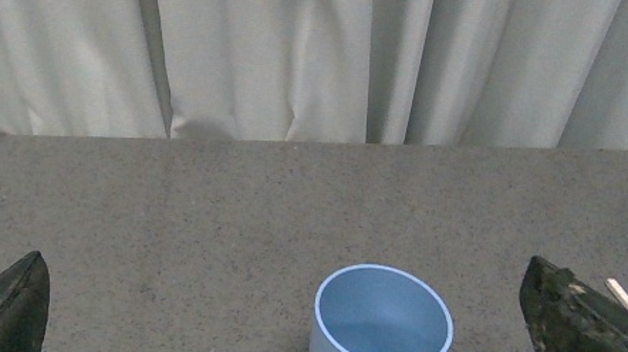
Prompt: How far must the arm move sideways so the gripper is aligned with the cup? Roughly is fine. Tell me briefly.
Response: Estimate: 9 cm right.

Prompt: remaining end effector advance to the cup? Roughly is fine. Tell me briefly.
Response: Approx. 19 cm.

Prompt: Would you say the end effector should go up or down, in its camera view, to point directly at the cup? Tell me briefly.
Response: Move down in the image.

